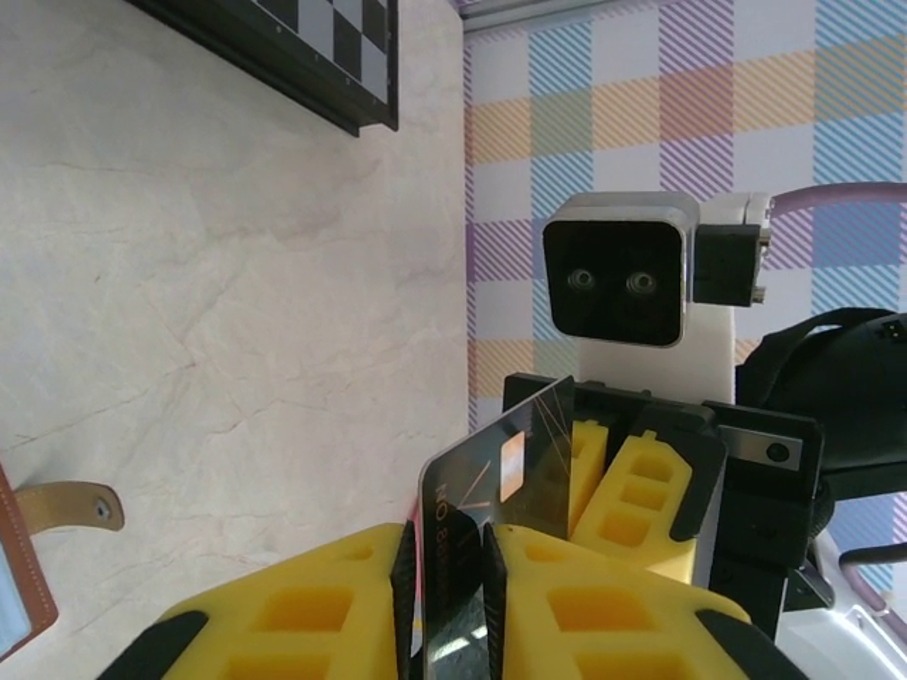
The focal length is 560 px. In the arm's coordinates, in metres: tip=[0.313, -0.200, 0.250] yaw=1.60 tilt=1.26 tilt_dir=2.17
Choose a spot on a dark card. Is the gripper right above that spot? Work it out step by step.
Dark card: at (505, 475)
Where the gripper would land: (450, 552)
Gap right in the picture ≈ 0.014 m
Gap up in the picture ≈ 0.011 m
Picture right, in the arm's axes = (cos(yaw), sin(yaw)) = (cos(1.60), sin(1.60)) = (-0.029, 1.000)
Picture up, in the arm's axes = (-sin(yaw), cos(yaw)) = (-1.000, -0.029)
Move = gap right × picture right + gap up × picture up = 0.014 × (-0.029, 1.000) + 0.011 × (-1.000, -0.029) = (-0.011, 0.014) m
New position = tip + move = (0.313, -0.200) + (-0.011, 0.014) = (0.302, -0.186) m
Length of the move = √((-0.011)² + 0.014²) = 0.018 m
Lined up (within 0.02 m)? 0.018 < 0.02, so yes
